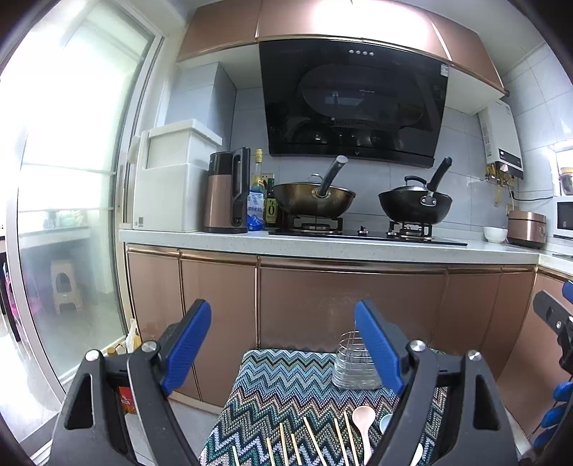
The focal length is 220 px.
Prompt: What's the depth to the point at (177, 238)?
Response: 24.5 in.

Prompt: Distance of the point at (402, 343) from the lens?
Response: 3.0 in.

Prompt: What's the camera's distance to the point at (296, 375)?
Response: 19.4 in.

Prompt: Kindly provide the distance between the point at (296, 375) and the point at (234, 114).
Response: 51.5 in.

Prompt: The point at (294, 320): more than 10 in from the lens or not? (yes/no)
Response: Yes.

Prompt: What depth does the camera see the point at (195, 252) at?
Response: 24.7 in.

